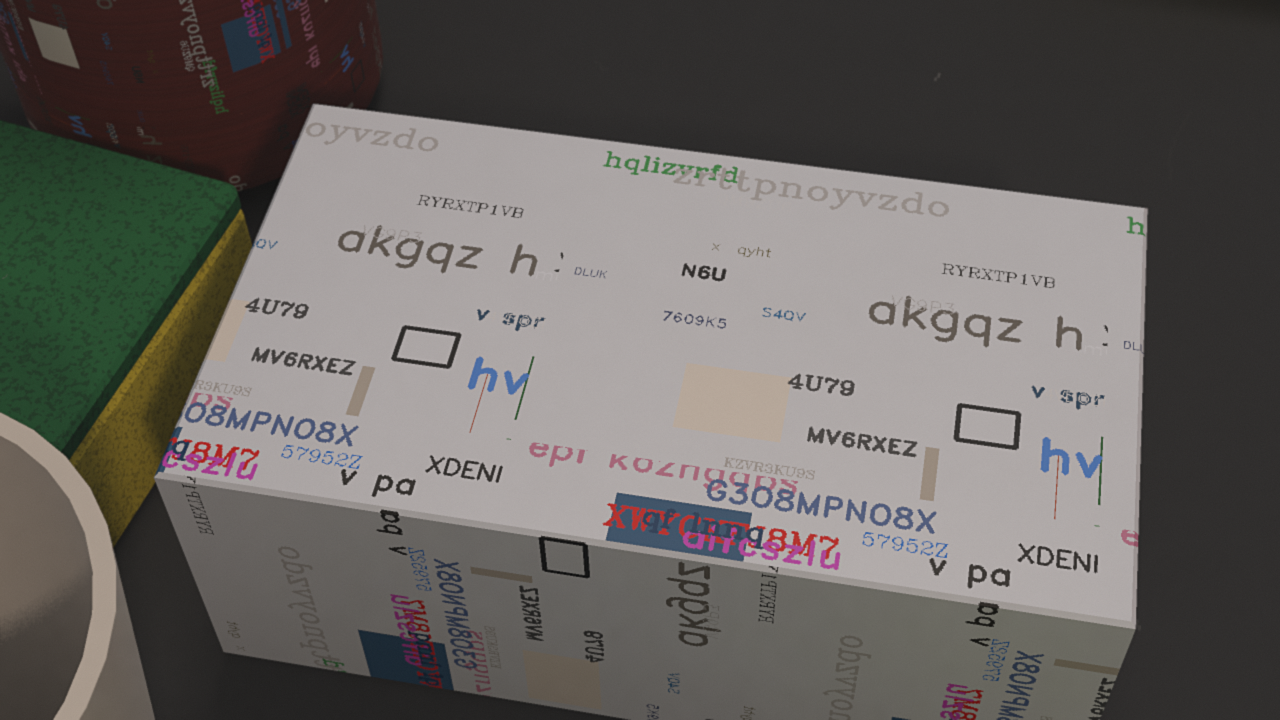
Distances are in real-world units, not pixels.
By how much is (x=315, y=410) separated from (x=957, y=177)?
183 mm

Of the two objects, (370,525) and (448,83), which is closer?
(370,525)

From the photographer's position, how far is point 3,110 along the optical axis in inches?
17.74

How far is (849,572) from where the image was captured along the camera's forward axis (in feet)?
0.96

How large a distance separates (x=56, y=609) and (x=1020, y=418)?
0.16 meters

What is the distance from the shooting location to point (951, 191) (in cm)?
34.5

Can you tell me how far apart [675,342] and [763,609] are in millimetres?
51

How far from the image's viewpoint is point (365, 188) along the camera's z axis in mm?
348

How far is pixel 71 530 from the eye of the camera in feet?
0.83

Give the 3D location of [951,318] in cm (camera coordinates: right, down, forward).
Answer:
(5.6, -0.7, 32.6)

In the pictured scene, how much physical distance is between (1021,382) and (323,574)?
0.13m

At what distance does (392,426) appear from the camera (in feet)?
1.03

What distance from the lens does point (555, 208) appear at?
1.127ft

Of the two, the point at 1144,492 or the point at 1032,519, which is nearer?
the point at 1032,519

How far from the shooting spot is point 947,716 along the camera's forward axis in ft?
1.05

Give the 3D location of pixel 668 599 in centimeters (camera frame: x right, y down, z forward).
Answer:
(0.5, 4.0, 30.8)

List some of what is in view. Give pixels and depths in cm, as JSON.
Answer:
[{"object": "box", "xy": [670, 431], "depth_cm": 31.1}]

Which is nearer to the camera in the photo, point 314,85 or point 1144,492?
point 1144,492
